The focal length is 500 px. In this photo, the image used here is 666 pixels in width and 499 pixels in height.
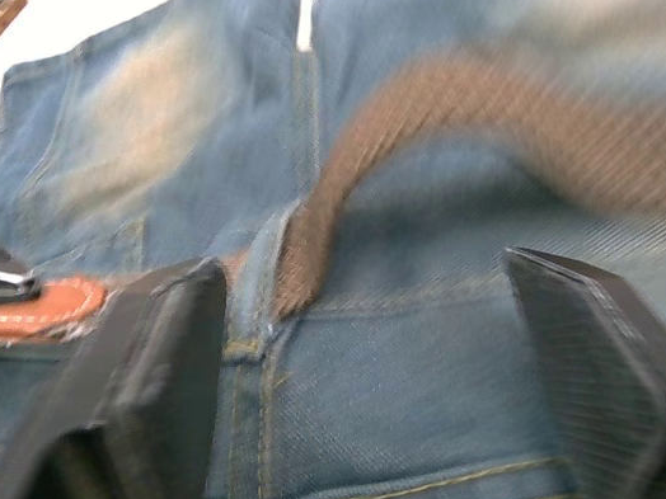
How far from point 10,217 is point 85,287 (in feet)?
0.684

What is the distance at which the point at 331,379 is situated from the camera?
125 mm

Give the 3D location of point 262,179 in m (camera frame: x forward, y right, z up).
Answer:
(0.209, -0.029, 0.029)

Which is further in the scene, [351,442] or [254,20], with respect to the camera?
[254,20]

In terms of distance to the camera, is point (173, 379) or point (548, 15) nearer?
point (173, 379)

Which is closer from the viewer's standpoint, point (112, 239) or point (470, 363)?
point (470, 363)

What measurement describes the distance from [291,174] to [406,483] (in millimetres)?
128

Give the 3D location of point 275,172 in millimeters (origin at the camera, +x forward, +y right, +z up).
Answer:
(207, -24, 32)

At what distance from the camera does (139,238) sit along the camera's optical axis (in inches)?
8.93

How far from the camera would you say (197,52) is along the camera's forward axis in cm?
31.3

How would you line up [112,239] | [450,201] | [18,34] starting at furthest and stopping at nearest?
1. [18,34]
2. [112,239]
3. [450,201]

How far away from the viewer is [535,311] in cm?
9.4

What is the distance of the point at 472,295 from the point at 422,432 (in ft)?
0.116

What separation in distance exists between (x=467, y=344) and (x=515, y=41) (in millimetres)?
123

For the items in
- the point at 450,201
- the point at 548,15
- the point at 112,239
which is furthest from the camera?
the point at 112,239

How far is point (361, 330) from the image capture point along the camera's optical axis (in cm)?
12.9

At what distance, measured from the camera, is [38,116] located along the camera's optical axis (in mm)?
363

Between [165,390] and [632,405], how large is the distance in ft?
0.198

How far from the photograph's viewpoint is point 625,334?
0.214 ft

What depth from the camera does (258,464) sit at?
4.69 inches

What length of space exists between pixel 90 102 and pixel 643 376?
1.209ft

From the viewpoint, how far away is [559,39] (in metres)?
0.170

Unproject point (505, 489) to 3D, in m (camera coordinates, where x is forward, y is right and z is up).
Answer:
(0.094, 0.033, -0.046)
